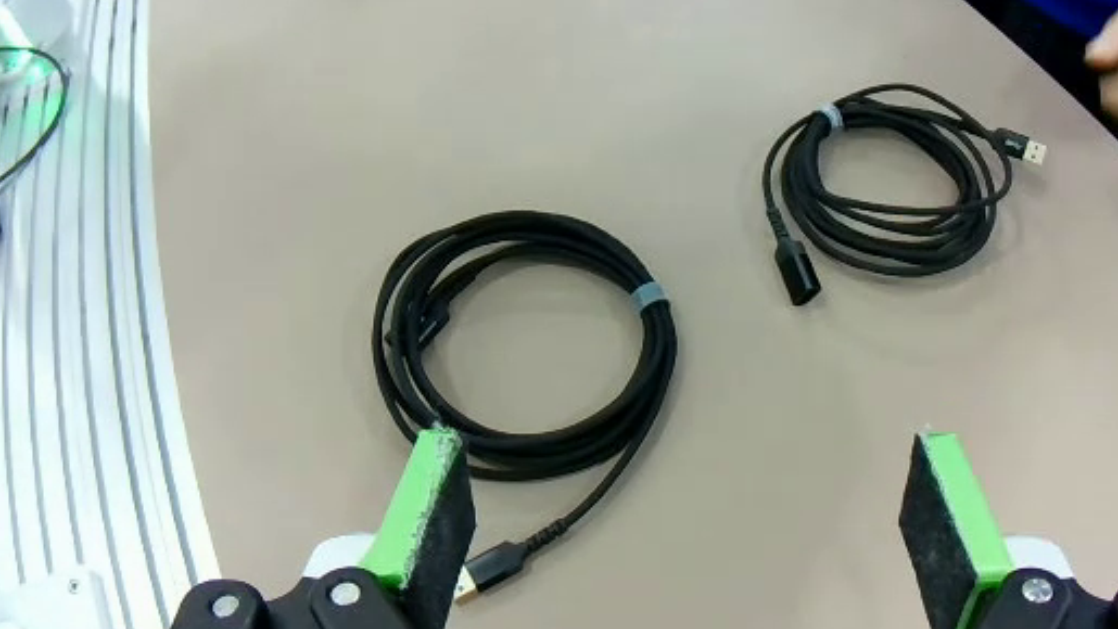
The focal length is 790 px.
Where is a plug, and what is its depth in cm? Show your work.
Position in the image: (797, 270)
Edges: (784, 236), (808, 299)
Span in the image = sqrt((808 - 784)^2 + (299 - 236)^2) = 67 px
Physical span: about 3.5 cm
Depth = focal length * physical span / span in the image = 790 * 3.5 / 67 = 41.3 cm
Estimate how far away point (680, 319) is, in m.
0.386
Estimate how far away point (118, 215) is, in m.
0.585
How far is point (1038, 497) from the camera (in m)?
0.335
